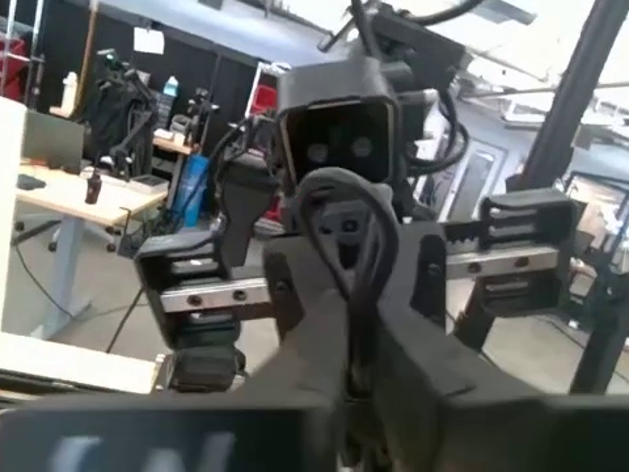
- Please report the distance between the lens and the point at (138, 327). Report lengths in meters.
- 2.490 meters.
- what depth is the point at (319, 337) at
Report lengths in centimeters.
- 7.8 centimeters.
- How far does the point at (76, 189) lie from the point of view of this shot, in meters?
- 1.809 meters.
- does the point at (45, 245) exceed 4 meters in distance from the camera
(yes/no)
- No.
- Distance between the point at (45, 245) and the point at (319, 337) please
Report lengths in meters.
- 3.371 meters.
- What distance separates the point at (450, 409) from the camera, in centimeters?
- 5.7 centimeters.
